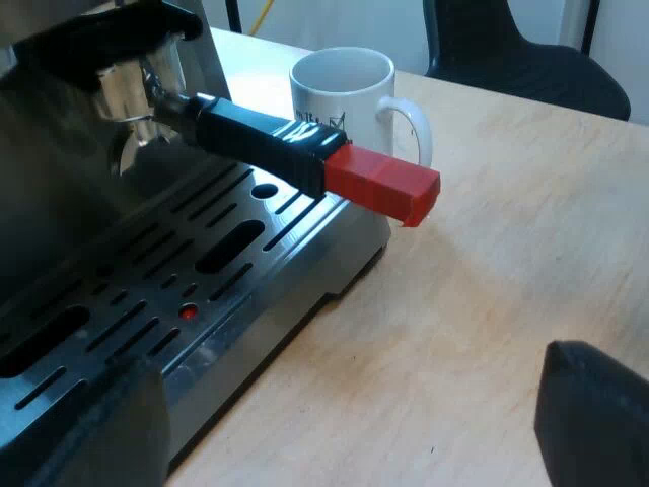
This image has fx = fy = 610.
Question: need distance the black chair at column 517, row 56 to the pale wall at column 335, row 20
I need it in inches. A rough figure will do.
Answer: approx. 19 in

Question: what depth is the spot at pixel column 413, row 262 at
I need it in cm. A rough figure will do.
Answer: approx. 44 cm

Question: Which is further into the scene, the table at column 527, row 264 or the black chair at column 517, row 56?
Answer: the black chair

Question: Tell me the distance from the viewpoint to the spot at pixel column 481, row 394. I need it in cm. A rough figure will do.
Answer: approx. 36 cm

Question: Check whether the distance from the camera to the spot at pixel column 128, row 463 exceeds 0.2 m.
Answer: no

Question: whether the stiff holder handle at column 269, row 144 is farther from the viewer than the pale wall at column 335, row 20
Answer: no

